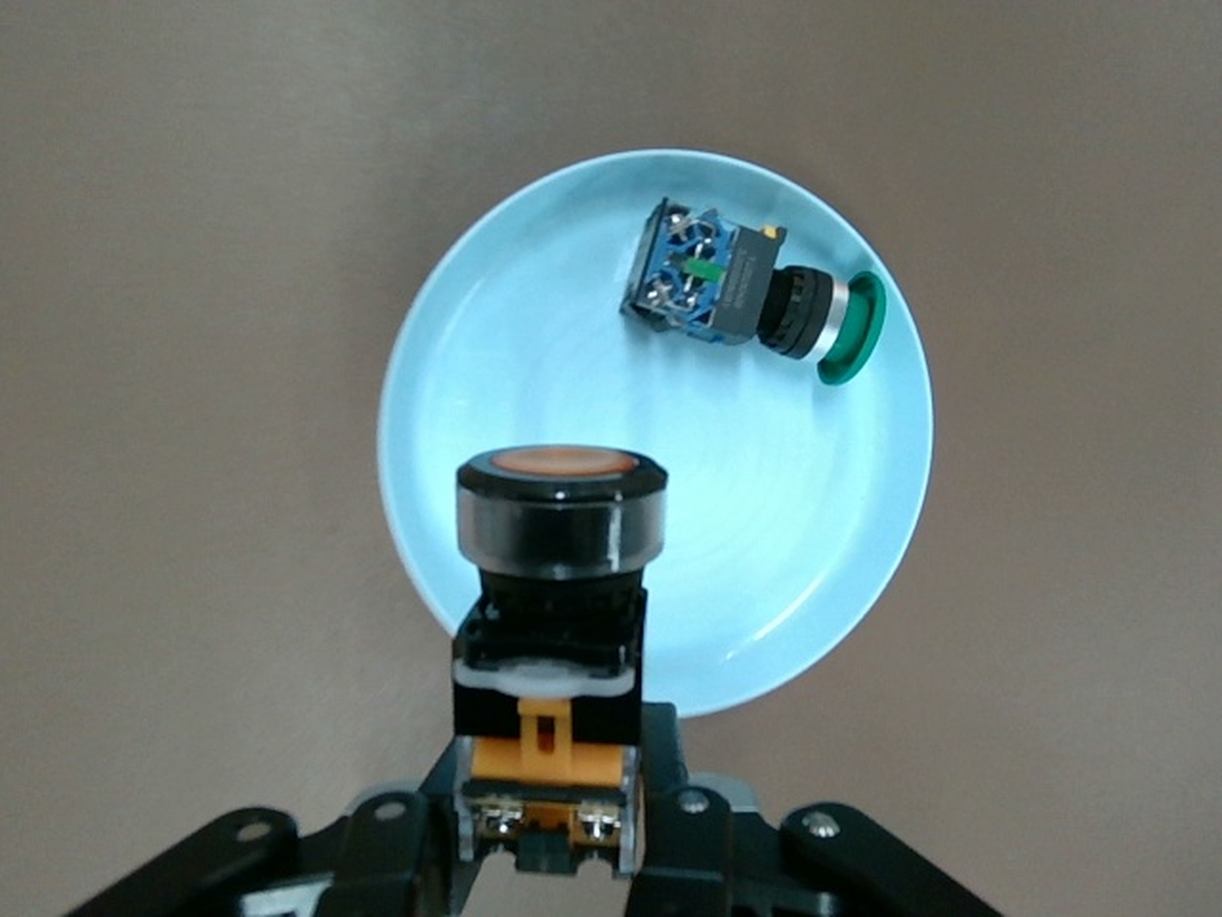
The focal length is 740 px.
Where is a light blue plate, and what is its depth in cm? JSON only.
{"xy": [799, 476], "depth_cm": 26.3}
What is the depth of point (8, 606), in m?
0.222
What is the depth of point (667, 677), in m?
0.254
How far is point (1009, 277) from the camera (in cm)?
27.1
